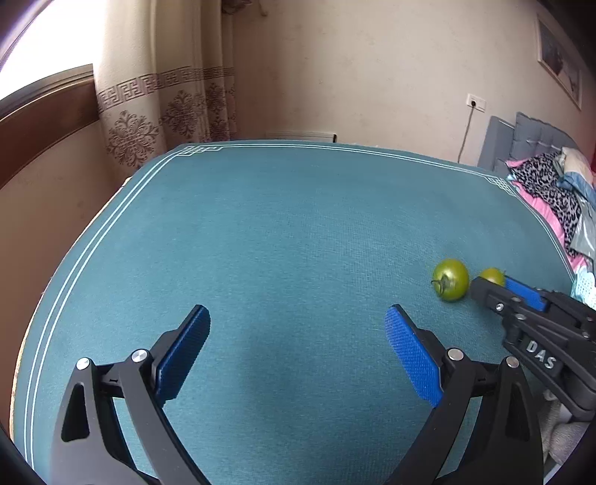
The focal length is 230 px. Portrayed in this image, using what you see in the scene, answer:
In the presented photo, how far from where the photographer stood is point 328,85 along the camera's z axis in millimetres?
1050

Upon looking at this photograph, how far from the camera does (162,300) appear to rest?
0.15 m

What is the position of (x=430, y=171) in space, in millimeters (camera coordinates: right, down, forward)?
(242, -133, 347)

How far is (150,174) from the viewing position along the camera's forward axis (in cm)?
28.9

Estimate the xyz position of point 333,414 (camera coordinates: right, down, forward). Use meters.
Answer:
(0.022, 0.100, 0.108)

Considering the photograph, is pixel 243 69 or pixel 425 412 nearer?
pixel 425 412

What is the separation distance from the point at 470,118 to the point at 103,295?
1.86 metres

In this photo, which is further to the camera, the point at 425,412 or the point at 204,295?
the point at 204,295

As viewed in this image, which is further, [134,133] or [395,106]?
[395,106]

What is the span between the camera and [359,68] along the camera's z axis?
963mm

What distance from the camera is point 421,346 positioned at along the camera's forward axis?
7.3 cm

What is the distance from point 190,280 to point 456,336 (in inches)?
8.71

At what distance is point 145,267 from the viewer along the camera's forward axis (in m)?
0.17

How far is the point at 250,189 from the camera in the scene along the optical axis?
26.5cm

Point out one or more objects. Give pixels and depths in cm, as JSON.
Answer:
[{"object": "gripped tomato", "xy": [492, 276], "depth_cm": 13.0}]

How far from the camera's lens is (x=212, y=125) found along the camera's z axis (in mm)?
843

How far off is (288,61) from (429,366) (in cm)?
137.5

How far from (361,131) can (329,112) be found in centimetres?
22.5
